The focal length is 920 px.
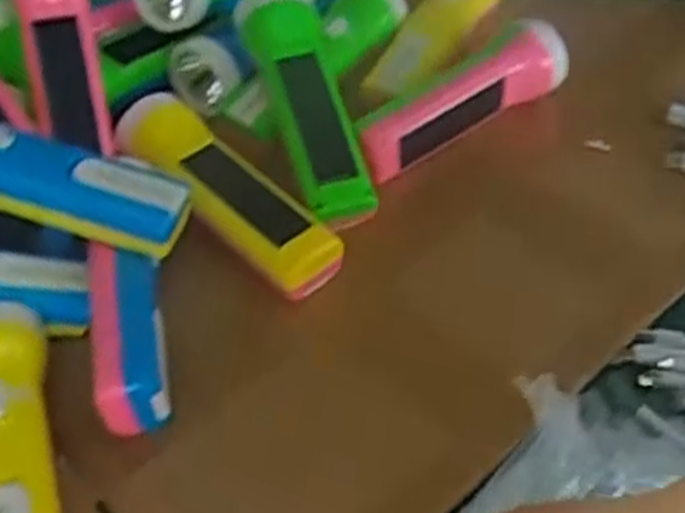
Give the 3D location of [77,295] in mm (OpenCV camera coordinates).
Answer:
(-140, 21, 484)

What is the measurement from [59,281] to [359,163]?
187 mm

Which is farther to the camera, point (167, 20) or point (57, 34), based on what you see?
point (167, 20)

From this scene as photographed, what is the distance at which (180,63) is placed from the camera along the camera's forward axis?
2.051 feet

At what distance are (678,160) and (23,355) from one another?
0.410m

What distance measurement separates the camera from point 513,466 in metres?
0.444

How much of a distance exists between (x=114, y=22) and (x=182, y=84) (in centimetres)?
6.7

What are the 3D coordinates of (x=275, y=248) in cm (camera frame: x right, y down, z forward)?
(-3.7, -0.4, 51.0)

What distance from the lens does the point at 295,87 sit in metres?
0.565

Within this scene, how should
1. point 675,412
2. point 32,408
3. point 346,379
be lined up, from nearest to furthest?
point 32,408 → point 675,412 → point 346,379

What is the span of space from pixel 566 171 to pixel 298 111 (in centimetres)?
18.1

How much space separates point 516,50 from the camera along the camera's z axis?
598mm

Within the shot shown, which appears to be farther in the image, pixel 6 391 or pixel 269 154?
pixel 269 154

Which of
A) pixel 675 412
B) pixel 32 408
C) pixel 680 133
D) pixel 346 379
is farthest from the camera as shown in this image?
pixel 680 133

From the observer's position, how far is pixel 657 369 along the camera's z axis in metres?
0.489

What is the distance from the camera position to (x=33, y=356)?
1.493 ft

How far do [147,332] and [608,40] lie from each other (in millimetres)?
499

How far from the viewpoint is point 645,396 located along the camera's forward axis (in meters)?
0.480

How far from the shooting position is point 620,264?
552 millimetres

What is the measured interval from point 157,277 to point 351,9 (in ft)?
0.944

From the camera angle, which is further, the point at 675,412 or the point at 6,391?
the point at 675,412

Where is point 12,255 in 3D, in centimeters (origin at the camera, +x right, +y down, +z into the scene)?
(-17.7, 0.0, 48.9)

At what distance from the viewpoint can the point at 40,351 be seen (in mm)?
462
